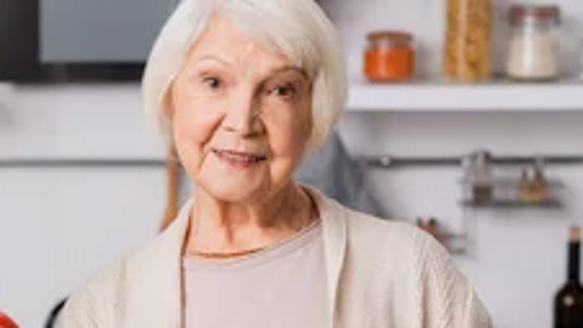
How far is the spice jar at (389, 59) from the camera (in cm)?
409.4
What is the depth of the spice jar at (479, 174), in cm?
423.8
